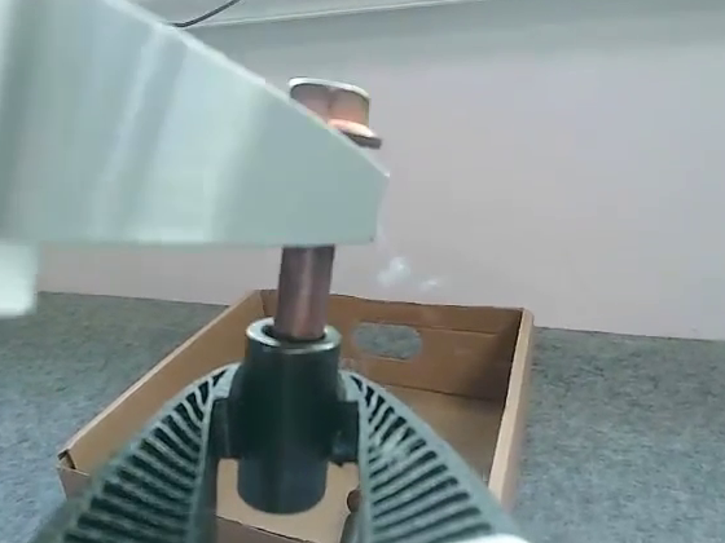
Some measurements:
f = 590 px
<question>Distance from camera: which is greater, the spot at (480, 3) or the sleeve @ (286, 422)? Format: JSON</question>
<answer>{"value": "spot at (480, 3)"}</answer>
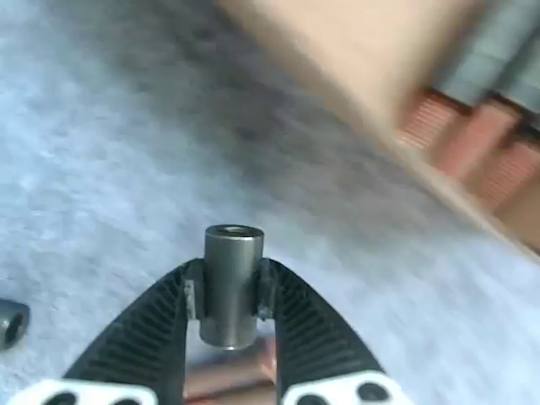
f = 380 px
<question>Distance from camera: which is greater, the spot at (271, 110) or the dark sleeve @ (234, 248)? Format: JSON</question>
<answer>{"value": "spot at (271, 110)"}</answer>
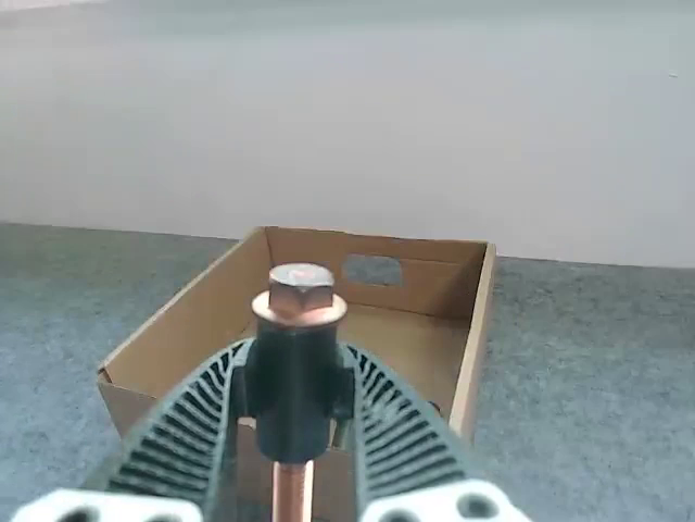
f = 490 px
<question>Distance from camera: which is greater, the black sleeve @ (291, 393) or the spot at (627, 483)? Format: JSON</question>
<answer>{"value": "spot at (627, 483)"}</answer>
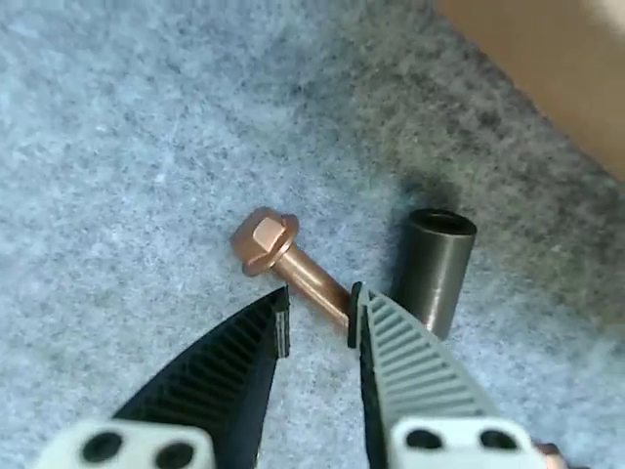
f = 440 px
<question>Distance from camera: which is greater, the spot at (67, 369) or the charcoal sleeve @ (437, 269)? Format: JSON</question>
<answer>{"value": "spot at (67, 369)"}</answer>
